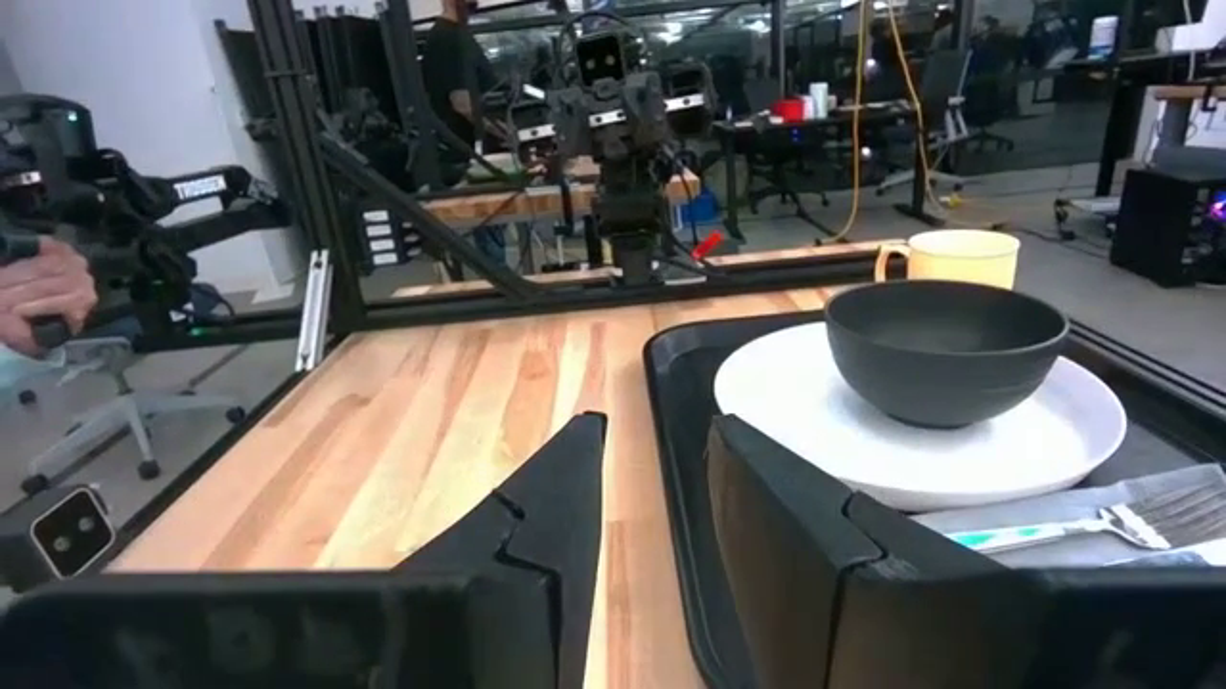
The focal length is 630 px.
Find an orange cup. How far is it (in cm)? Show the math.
Location: (964, 259)
Opposite edges: (879, 254), (1016, 260)
Span in pixels = √((1016 − 879)² + (260 − 254)²) = 137 px
Physical span ≈ 11.8 cm
Depth = focal length × physical span / span in pixels = 630 × 11.8 / 137 = 54.3 cm
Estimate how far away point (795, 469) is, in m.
0.083
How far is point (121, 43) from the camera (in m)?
3.384
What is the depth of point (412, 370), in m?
0.646
